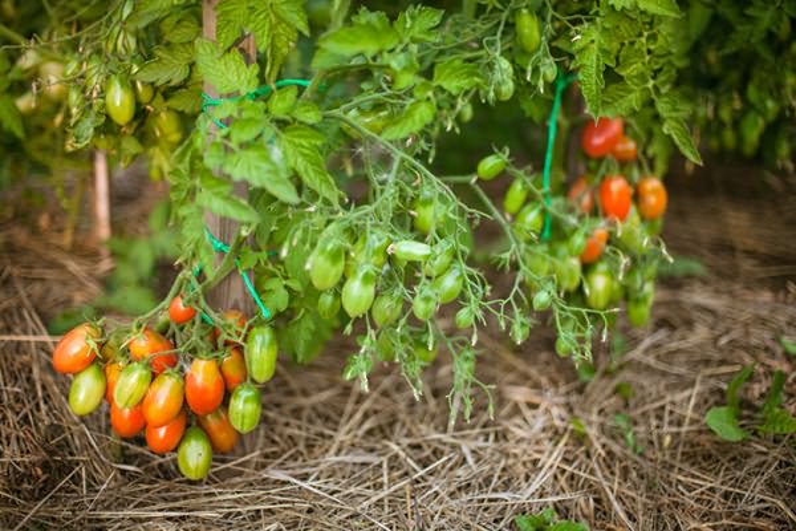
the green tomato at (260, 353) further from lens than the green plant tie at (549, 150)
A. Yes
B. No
B
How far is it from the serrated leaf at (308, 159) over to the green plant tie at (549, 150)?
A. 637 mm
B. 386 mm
B
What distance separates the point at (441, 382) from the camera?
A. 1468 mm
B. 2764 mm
A
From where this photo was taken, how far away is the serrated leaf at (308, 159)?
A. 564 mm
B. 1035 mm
B
